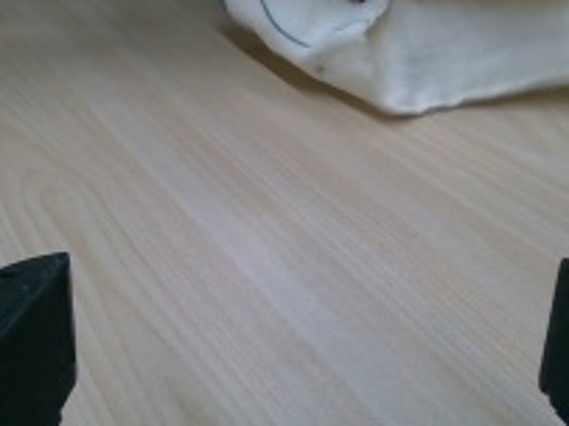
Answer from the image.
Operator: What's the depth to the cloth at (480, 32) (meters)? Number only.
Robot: 0.26
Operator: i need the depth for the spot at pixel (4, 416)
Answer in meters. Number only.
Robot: 0.07
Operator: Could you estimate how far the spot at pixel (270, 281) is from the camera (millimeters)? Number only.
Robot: 190
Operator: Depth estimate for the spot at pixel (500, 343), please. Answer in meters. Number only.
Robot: 0.18
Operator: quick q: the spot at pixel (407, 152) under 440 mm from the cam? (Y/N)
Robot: Y
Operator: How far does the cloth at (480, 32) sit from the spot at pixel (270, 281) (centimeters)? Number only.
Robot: 14
